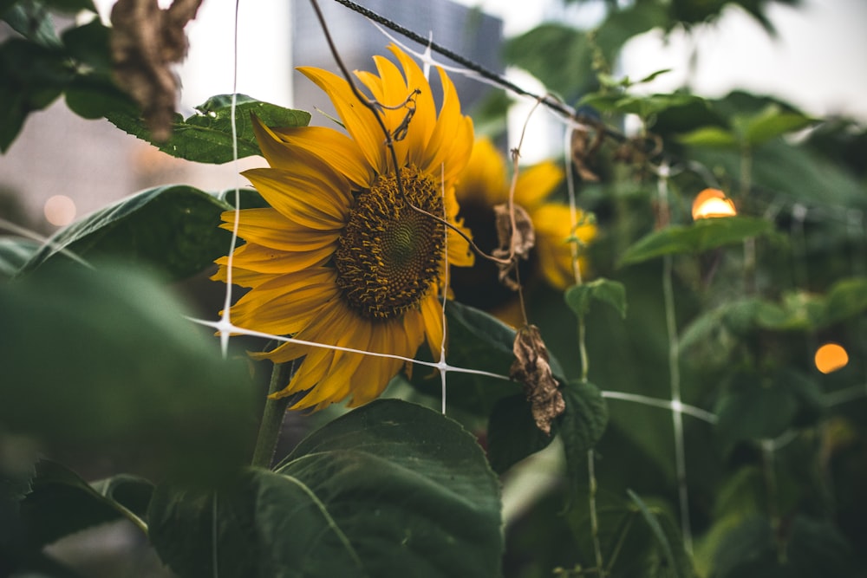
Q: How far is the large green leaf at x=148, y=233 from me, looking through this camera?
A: 453 millimeters
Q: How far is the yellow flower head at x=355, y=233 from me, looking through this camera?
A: 430 millimeters
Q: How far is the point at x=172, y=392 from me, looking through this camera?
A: 252 millimeters
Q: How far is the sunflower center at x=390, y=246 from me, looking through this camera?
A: 433 millimeters
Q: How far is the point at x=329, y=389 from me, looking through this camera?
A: 420 millimeters
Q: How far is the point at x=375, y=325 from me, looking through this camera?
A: 442 millimeters
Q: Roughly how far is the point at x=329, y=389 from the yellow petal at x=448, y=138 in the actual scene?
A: 141 millimeters
